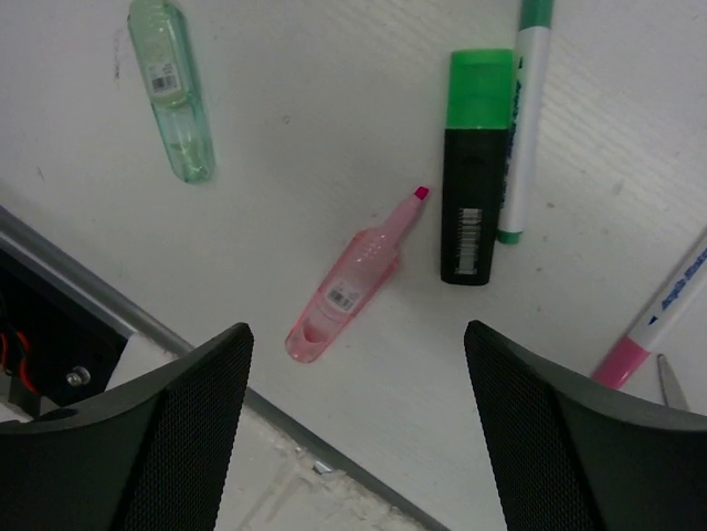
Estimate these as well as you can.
Prompt: Which one is deeper in the image, the surface at (198, 336) or the black-and-green marker located at (472, 166)?
Response: surface at (198, 336)

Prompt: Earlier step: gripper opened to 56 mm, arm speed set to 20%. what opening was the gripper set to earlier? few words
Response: 56 mm

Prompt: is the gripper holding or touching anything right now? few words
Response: No, nothing

Prompt: Estimate the distance that separates the pink marker located at (351, 284) and the black-and-green marker located at (472, 166). I need it in centimetres. Number only.
Response: 8.4

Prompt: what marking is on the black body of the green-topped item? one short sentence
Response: It has a barcode on it.

Prompt: Which one is farther, camera-wise: the pink marker located at (351, 284) or the metal strip located at (133, 315)?
Response: metal strip

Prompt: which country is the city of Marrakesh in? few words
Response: Morocco

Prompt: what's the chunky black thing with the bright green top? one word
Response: Highlighter

